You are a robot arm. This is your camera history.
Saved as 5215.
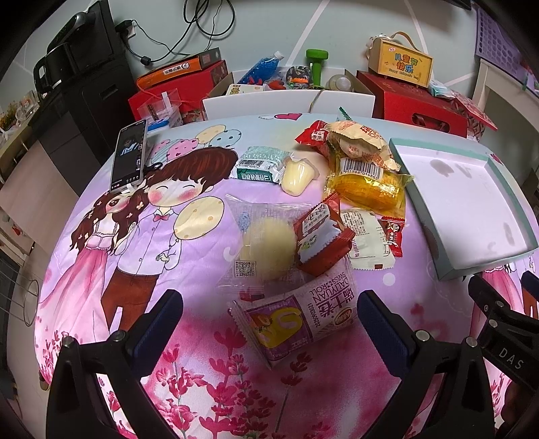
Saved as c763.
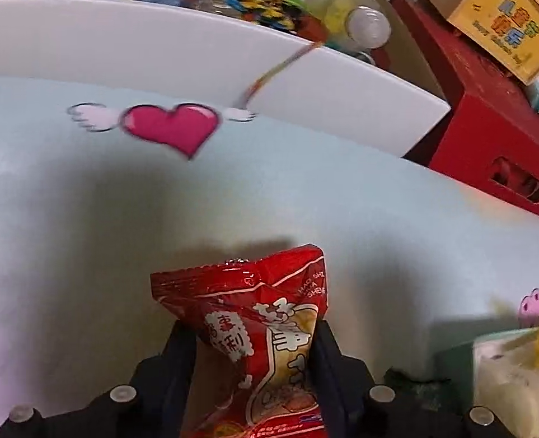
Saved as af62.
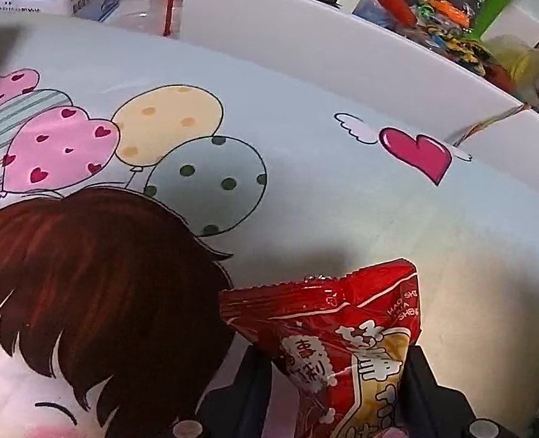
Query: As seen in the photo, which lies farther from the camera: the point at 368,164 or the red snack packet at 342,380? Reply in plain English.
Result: In this photo, of the point at 368,164 and the red snack packet at 342,380, the more distant one is the point at 368,164.
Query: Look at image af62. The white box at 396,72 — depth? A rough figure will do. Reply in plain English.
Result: From the lens, the white box at 396,72 is about 27 centimeters away.
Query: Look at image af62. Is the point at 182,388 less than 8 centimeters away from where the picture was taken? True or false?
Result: False
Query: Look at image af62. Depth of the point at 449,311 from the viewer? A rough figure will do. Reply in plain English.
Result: The point at 449,311 has a depth from the camera of 19 centimeters.
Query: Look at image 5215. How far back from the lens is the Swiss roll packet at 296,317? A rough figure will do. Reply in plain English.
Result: The Swiss roll packet at 296,317 appears at a camera distance of 14 centimeters.
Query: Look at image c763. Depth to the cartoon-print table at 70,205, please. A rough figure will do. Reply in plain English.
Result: The cartoon-print table at 70,205 has a depth from the camera of 14 centimeters.
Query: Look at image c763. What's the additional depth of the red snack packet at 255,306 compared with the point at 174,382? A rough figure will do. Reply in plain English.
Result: The depth gap between the point at 174,382 and the farther red snack packet at 255,306 is 3 centimeters.
